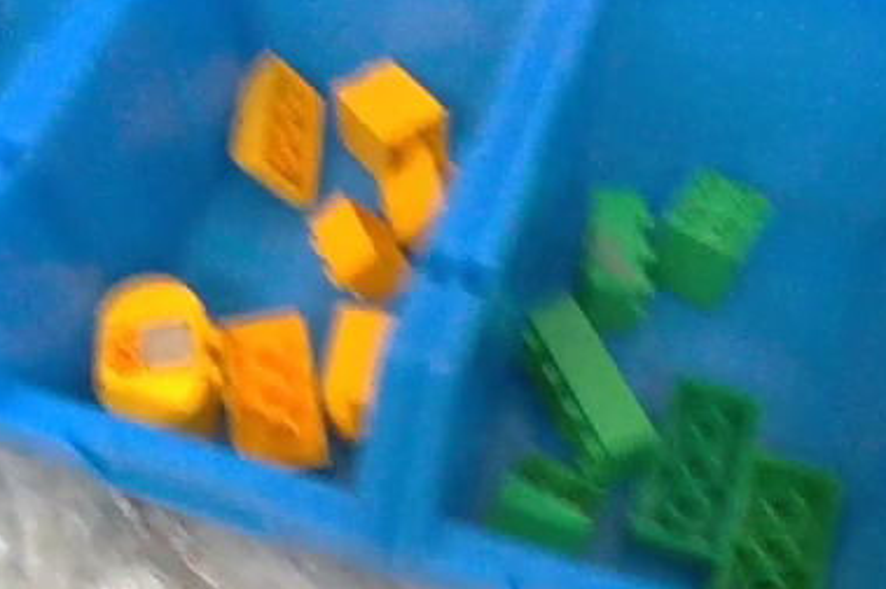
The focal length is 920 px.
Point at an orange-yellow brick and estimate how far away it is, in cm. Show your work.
Location: (274, 405)
Endpoints: (225, 402), (317, 386)
Apparent span = sqrt((317 - 225)**2 + (402 - 386)**2) = 93 px
True span ~ 3.4 cm
Depth = focal length * true span / apparent span = 920 * 3.4 / 93 = 33.6 cm
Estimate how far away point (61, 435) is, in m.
0.302
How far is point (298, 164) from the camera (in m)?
0.398
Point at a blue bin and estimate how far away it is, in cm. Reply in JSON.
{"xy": [97, 3], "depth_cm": 31.3}
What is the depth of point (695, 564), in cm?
31.5
